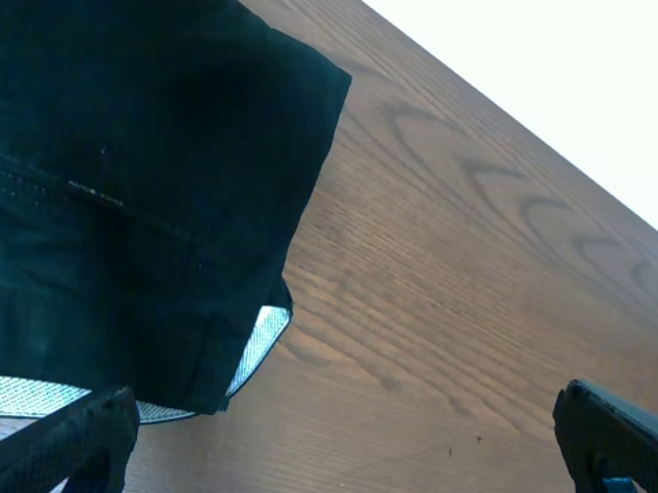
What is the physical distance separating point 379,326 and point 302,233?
10.8 cm

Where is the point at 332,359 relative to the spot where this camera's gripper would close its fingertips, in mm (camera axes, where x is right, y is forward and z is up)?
(0, 275, -60)

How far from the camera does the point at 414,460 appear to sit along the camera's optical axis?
0.391m

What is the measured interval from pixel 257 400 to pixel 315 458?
2.71 inches

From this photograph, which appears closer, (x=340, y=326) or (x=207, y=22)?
(x=207, y=22)

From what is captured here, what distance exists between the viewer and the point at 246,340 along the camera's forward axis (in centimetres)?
27.7

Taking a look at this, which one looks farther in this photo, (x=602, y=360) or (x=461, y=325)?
(x=602, y=360)

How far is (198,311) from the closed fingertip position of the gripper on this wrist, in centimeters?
18.3

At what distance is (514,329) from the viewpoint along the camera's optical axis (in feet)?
1.566

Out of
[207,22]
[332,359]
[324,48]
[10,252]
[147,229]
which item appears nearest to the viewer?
[10,252]

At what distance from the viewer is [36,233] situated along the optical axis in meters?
0.226

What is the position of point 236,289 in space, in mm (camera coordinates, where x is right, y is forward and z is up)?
(-55, 271, -26)

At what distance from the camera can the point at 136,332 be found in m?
0.246

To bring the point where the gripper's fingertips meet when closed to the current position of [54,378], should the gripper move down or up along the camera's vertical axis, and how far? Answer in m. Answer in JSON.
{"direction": "down", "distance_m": 0.033}

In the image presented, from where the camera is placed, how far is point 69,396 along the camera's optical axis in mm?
233

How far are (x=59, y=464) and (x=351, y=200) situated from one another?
347mm

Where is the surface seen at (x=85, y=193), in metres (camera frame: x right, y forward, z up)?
(-0.126, 0.236, 0.027)

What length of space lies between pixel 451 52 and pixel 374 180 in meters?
0.175

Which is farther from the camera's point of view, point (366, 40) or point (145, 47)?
point (366, 40)

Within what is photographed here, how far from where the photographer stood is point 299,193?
0.291m

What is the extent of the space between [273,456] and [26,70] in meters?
0.289

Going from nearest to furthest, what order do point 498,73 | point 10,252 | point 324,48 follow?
point 10,252, point 324,48, point 498,73

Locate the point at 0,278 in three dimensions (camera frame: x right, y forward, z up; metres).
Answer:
(-0.156, 0.217, -0.015)

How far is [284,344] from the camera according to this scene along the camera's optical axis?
0.353 metres

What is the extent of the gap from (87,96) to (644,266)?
71.1cm

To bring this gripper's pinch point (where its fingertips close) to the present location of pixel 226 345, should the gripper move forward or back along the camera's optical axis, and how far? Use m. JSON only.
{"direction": "forward", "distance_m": 0.174}

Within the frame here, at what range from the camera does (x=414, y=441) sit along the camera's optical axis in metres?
0.395
